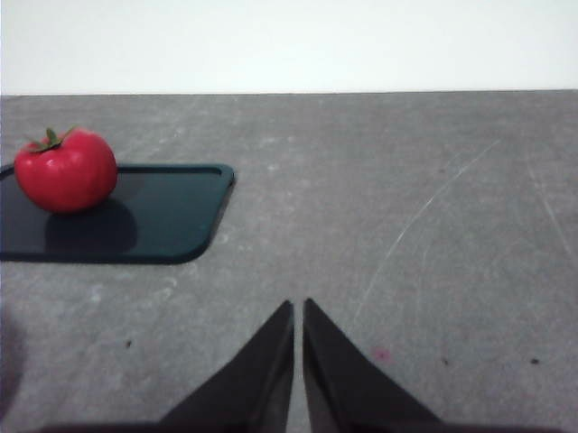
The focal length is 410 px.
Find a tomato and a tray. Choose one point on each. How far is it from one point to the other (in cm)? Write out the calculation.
Tomato: pixel (65, 170), depth ≈ 34.5 cm
Tray: pixel (171, 216), depth ≈ 37.3 cm
Gap across the image ≈ 8.9 cm
Depth gap = 37.3 - 34.5 = 2.8 cm
Total distance = sqrt(gap across the image^2 + depth gap^2) = sqrt(8.9^2 + 2.8^2) = 9.3 cm
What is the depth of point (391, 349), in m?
0.251
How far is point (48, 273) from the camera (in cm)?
31.8
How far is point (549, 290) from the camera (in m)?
0.290
